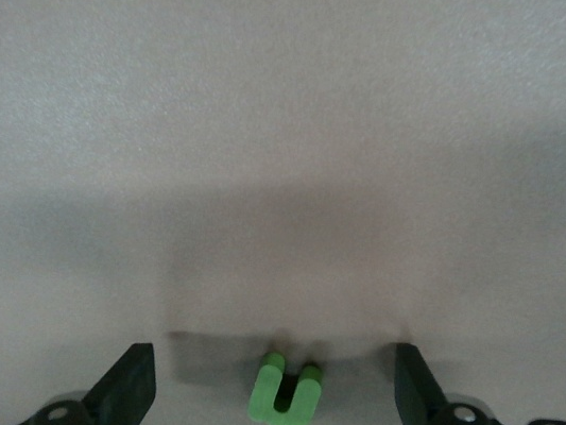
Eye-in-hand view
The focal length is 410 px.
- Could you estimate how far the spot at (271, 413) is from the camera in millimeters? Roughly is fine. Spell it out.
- one hundred forty-four millimetres
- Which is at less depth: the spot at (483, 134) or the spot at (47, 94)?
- the spot at (483, 134)
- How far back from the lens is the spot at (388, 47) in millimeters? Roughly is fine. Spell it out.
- one hundred twenty-five millimetres
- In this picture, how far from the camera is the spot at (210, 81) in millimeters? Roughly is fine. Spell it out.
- one hundred thirty-six millimetres
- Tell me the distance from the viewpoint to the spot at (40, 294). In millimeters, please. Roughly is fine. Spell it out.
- one hundred sixty-one millimetres
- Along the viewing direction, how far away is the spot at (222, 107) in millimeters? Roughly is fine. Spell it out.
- one hundred thirty-seven millimetres
